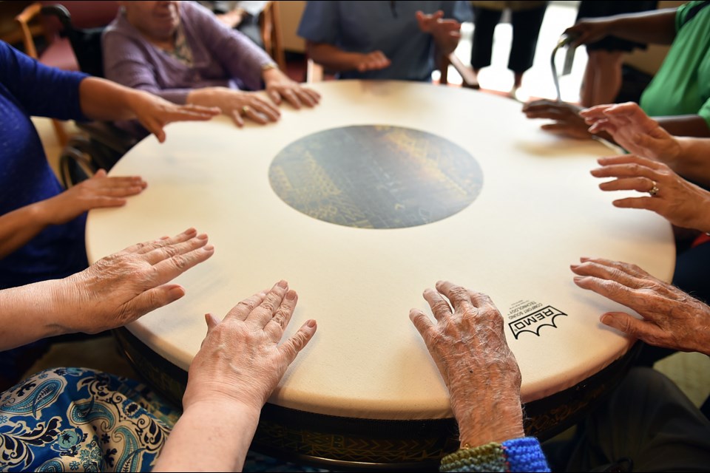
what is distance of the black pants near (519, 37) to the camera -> About 2371 mm from the camera.
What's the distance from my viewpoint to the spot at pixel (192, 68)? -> It's roughly 1650 mm from the lens.
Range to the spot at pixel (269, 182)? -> Roughly 1196 mm.
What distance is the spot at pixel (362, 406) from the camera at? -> Estimated at 842 mm.
